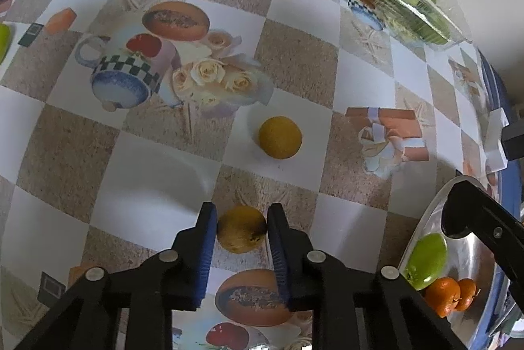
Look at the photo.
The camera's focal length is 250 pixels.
### If the green fruit @ column 427, row 259 were slid straight up to the top edge of the photo, would it still be in the left half?
Options: no | yes
no

### Suppose something hits the small brown-yellow fruit @ column 280, row 136 on the side opposite the green fruit @ column 427, row 259. Does the small brown-yellow fruit @ column 280, row 136 move right or left in the image?
Options: left | right
right

